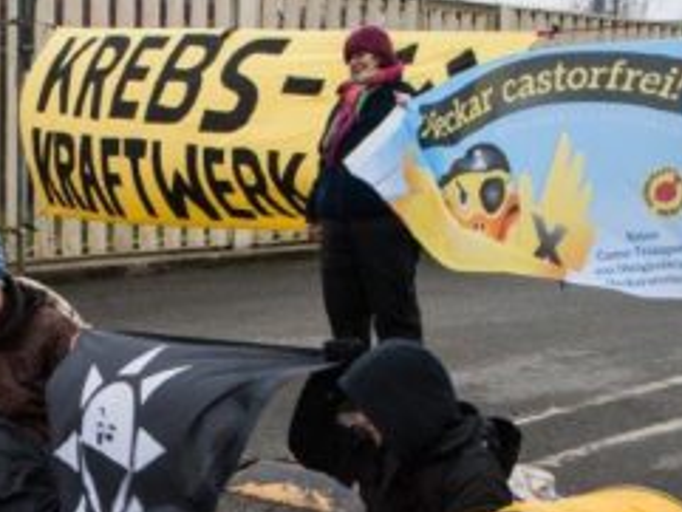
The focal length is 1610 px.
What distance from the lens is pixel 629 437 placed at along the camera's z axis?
8.33m

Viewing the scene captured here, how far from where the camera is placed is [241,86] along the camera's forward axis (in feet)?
33.2

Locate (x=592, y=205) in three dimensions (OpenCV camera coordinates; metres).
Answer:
(1.08, -0.22, 7.32)

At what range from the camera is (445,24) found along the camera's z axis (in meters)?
18.5

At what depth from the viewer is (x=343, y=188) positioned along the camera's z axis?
24.7ft

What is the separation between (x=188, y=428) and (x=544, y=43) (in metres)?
3.74

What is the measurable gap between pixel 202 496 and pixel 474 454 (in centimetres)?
97

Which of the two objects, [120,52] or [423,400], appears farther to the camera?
[120,52]

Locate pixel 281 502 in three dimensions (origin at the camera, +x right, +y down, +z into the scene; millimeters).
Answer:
(-254, 1061, 6930)

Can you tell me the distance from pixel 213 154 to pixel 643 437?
326 cm

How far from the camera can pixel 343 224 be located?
7.58 m

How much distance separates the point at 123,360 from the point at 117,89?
223 inches

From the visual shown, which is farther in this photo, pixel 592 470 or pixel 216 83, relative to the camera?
pixel 216 83

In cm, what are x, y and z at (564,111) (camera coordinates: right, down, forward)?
(98, -64, 746)

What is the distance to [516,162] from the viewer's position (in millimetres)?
7533

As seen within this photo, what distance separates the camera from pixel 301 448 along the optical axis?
476 centimetres

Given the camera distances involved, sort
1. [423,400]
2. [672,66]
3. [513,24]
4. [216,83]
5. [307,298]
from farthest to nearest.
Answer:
[513,24], [307,298], [216,83], [672,66], [423,400]

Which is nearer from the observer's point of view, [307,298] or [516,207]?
[516,207]

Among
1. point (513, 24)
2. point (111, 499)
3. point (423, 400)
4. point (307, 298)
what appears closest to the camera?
point (423, 400)

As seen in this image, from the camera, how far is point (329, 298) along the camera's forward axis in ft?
25.4

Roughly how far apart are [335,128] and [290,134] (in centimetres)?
230

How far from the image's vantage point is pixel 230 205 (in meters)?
10.1

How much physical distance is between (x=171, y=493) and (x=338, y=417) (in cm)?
66
